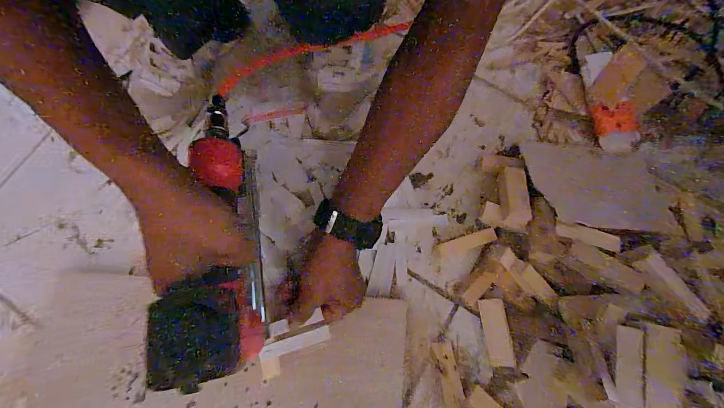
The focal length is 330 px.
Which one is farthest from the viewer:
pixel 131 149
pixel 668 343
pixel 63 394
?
pixel 63 394

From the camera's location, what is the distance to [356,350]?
388 mm

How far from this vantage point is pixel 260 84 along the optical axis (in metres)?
0.437

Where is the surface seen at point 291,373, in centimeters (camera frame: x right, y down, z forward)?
(-7.9, 18.9, 37.1)

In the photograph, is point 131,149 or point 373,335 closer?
point 131,149

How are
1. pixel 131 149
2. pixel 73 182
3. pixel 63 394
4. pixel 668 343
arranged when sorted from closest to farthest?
pixel 131 149
pixel 668 343
pixel 63 394
pixel 73 182

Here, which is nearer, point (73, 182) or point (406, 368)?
point (406, 368)

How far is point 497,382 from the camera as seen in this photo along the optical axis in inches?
14.69

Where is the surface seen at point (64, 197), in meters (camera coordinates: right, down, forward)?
(-0.398, -0.008, 0.443)

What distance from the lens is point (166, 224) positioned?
0.821 ft

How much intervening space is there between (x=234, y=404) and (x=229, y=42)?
424 mm

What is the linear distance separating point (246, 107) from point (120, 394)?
14.34 inches

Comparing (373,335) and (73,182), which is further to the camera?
(73,182)

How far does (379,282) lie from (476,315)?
0.401ft

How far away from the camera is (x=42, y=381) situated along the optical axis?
15.10 inches

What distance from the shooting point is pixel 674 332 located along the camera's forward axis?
327mm

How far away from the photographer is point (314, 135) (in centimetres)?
44.3

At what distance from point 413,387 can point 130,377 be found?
322 mm

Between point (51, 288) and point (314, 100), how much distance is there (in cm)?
40.7

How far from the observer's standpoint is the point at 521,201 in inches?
16.08

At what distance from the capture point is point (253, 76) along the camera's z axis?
17.06 inches

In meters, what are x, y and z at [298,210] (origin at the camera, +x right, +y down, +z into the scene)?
(-0.080, 0.009, 0.418)

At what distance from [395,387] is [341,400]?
0.063 m
